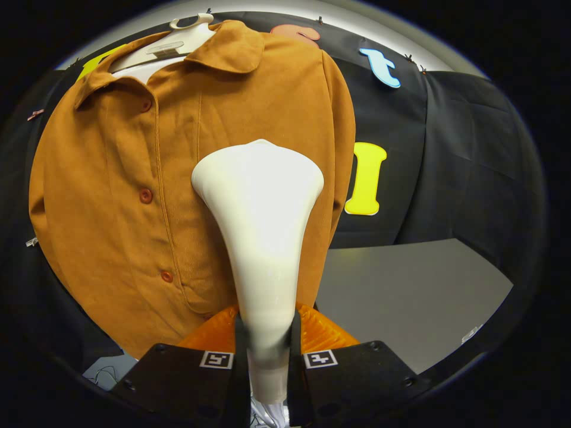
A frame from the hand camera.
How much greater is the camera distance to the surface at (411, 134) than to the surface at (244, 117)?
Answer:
~49.3cm
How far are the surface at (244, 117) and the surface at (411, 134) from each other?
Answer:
~81.9cm
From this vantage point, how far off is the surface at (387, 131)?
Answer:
~61.6cm
